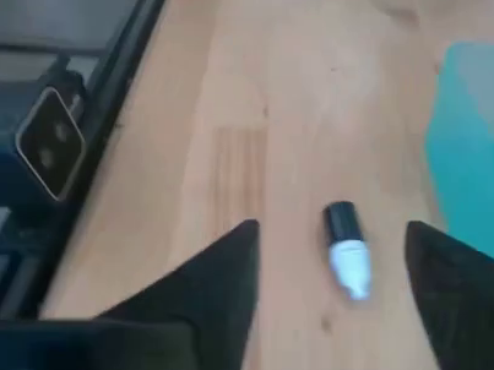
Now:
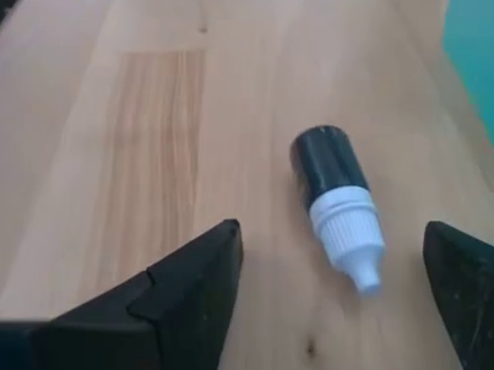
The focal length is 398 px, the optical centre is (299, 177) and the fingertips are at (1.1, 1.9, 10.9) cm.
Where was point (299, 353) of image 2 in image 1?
[321, 324]
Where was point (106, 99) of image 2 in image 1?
[207, 166]
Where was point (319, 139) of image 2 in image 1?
[339, 209]
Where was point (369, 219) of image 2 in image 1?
[364, 259]
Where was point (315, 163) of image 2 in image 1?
[335, 224]
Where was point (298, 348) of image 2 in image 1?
[317, 323]
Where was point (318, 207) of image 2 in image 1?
[334, 249]
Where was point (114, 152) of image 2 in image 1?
[214, 204]
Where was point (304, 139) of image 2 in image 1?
[330, 208]
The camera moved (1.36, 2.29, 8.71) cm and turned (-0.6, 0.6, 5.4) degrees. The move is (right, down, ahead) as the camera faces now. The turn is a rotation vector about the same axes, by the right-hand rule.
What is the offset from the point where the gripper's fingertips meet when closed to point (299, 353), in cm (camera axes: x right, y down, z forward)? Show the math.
Match in image 1: (321, 324)
Lens distortion: small
Corrected for the turn = (321, 324) rotated by (0.6, -0.6, -5.4) degrees = (330, 317)
Shift in y = 317 - 353 = -36 px
Pixels from centre = 317 - 177 = 140 px
Depth = (focal length * move down - pixels from centre * move ahead) / shift = (398 * 2.29 - 140 * 8.71) / (-36) = (911.42 - 1219.4) / (-36) = -307.98 / (-36) = 8.6 cm
Right of the camera = (x - centre x) * depth / focal length = (299 - 299) * 8.6 / 398 = 0.0 cm
Down from the camera = (y - centre y) * depth / focal length = (353 - 177) * 8.6 / 398 = 3.8 cm
From the fingertips = (right, down, depth) - fingertips = (0.0, 3.8, 8.6) - (1.1, 1.9, 10.9) = (-1.1, 1.9, -2.3) cm
Between the fingers? maybe
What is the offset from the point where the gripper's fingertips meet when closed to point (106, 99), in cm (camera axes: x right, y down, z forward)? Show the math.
Match in image 1: (207, 166)
Lens distortion: small
Corrected for the turn = (207, 166) rotated by (0.6, -0.6, -5.4) degrees = (202, 171)
Shift in x = 202 - 106 = 96 px
Pixels from centre = 202 - 299 = -97 px
Depth = (focal length * move right - pixels from centre * move ahead) / shift = (398 * 1.36 - (-97) * 8.71) / 96 = (541.28 - (-844.87)) / 96 = 1386.15 / 96 = 14.4 cm
Right of the camera = (x - centre x) * depth / focal length = (106 - 299) * 14.4 / 398 = -7.0 cm
Down from the camera = (y - centre y) * depth / focal length = (99 - 177) * 14.4 / 398 = -2.8 cm
From the fingertips = (right, down, depth) - fingertips = (-7.0, -2.8, 14.4) - (1.1, 1.9, 10.9) = (-8.1, -4.7, 3.5) cm
Between the fingers? no
